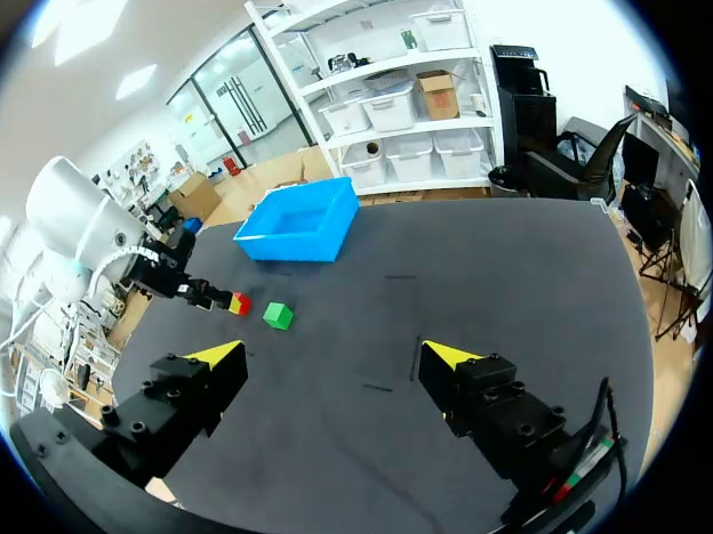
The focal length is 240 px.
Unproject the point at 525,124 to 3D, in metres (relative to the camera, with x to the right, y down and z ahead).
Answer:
(1.014, -0.823, 0.979)

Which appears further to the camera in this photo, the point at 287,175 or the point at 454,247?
the point at 287,175

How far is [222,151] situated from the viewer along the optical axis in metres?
3.590

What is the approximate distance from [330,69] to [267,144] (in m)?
2.790

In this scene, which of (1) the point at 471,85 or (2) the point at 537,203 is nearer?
(2) the point at 537,203

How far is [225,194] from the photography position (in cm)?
322.7

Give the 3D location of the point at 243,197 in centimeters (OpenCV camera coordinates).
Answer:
(-142.5, -88.0, 275.3)

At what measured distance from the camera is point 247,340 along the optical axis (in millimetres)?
363

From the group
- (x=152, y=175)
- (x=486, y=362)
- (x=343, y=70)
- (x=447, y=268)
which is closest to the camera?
(x=486, y=362)

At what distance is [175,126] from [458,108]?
490.4 centimetres

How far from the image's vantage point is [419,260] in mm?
354

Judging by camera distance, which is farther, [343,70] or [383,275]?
[343,70]

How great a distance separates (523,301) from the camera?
0.250 metres

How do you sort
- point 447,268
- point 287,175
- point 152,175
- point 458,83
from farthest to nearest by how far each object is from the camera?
point 152,175 > point 287,175 > point 458,83 > point 447,268

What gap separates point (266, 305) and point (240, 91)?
3943 mm

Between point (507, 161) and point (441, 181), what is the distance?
1.550ft

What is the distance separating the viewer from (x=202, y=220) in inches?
112.31

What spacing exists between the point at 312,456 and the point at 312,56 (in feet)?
6.109

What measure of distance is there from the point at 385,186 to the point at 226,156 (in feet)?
11.978

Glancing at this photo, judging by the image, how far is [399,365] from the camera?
0.264 metres

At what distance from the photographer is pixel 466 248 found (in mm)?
338

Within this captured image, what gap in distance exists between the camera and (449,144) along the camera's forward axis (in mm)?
1317

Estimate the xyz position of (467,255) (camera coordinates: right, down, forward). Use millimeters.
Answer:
(164, -17, 329)
